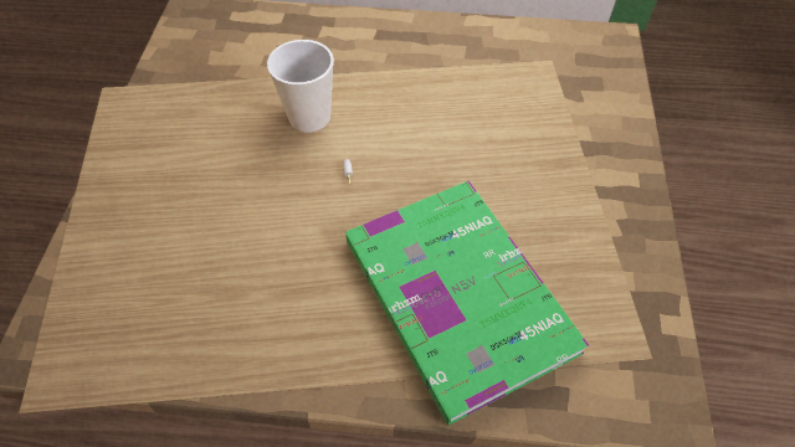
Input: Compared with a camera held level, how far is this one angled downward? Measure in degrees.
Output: 56 degrees
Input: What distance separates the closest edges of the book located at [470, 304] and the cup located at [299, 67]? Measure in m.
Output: 0.169m
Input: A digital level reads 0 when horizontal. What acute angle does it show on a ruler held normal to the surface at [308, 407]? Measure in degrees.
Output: 90 degrees
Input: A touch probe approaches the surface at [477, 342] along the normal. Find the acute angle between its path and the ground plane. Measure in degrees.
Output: 90 degrees
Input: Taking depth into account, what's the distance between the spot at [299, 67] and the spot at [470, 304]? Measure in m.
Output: 0.376m
